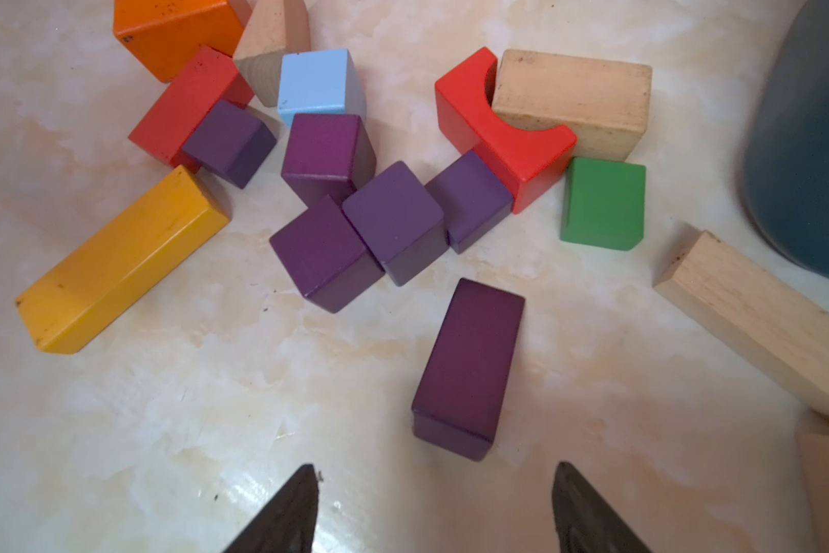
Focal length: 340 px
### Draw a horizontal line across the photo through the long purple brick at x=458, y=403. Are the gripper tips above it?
no

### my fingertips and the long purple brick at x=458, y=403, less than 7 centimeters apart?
yes

